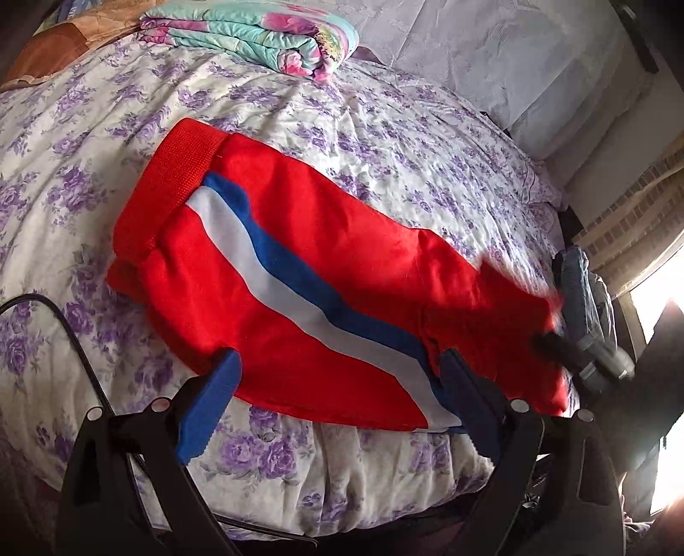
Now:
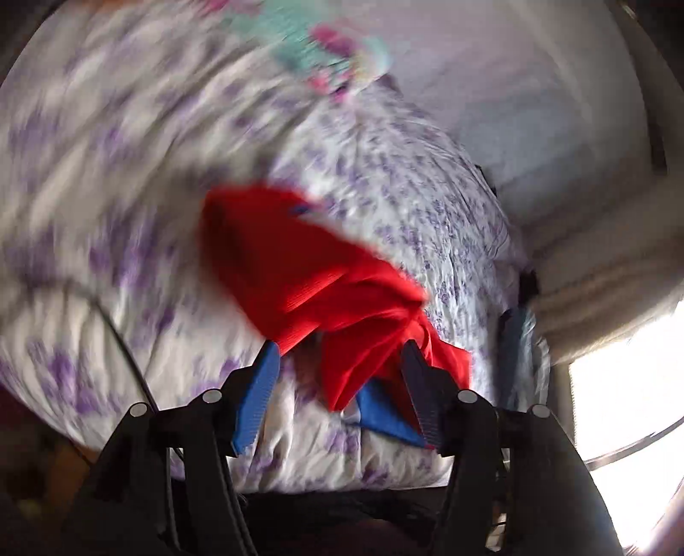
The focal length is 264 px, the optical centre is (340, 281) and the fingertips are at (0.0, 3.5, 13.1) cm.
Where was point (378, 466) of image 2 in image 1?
[473, 470]
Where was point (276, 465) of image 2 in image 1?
[354, 506]
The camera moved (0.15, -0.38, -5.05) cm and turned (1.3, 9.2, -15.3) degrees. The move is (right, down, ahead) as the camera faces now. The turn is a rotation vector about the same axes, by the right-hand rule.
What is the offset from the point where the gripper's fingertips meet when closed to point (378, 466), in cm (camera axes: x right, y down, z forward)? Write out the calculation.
Match in image 1: (473, 470)
Lens distortion: too large to triangulate
Depth ≈ 22.3 cm
Right of the camera ≈ 3.9 cm
Down from the camera ≈ 19.3 cm
From the fingertips = (right, down, depth) - fingertips = (3.9, 19.3, 22.3) - (0.0, 3.5, 13.1) = (3.9, 15.8, 9.2) cm
Between the fingers? no
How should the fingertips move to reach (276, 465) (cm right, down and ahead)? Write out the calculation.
Match in image 1: (354, 506)
Lens distortion: too large to triangulate
Depth ≈ 16.4 cm
Right of the camera ≈ -4.9 cm
Down from the camera ≈ 14.3 cm
From the fingertips = (right, down, depth) - fingertips = (-4.9, 14.3, 16.4) - (0.0, 3.5, 13.1) = (-4.9, 10.8, 3.3) cm
Between the fingers? no
